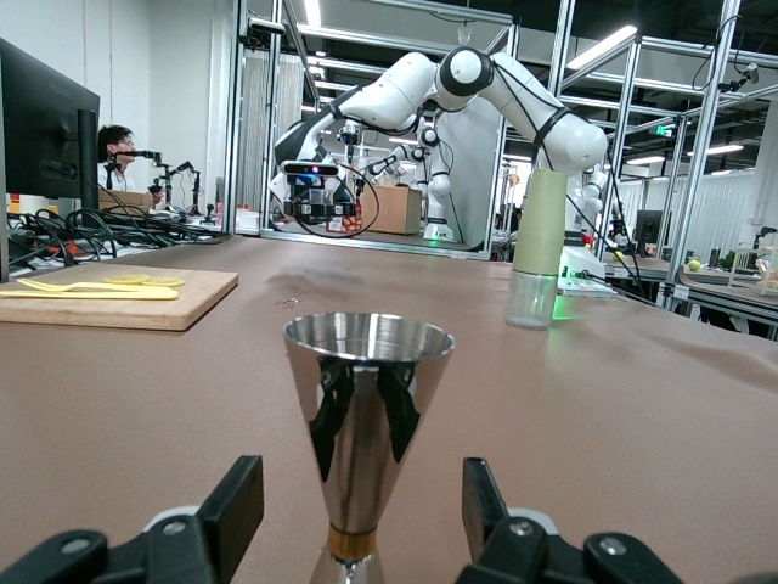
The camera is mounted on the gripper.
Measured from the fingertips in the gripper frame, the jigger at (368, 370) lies 0 inches right, 2 inches up and 2 inches back.
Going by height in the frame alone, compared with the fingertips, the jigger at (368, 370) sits higher.
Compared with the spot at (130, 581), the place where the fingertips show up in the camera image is higher.
